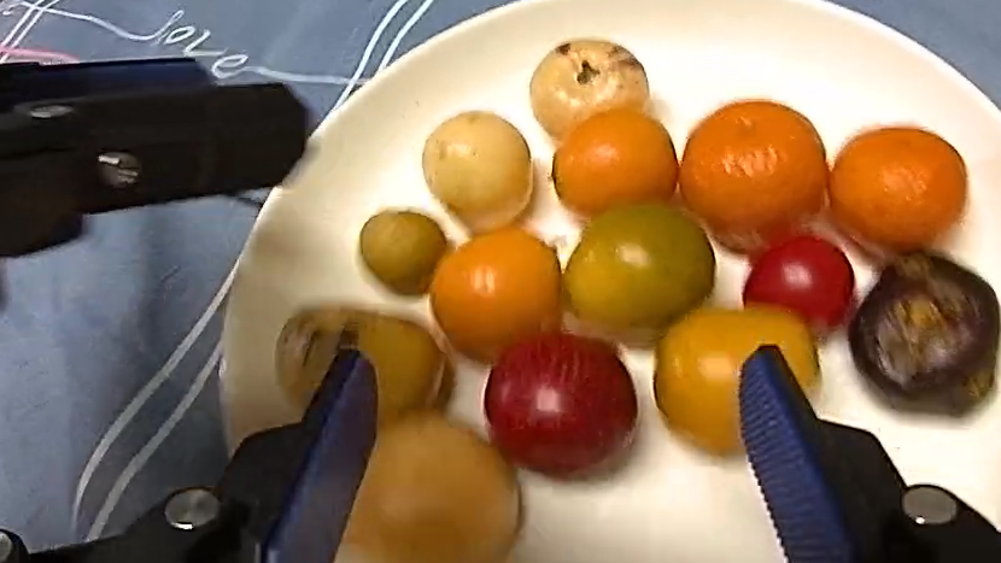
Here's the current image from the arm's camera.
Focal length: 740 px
Input: Down or up: in the picture, where is the dark fruit seen at (x=561, y=400) compared with the red tomato seen at (x=802, y=276)?
Output: down
Input: quick one: does the dark fruit seen at (x=561, y=400) move right or left to get to the red tomato seen at (x=802, y=276)?
Output: right
Input: Quick one: the dark fruit seen at (x=561, y=400) narrower than 1.6 centimeters?
Output: nope
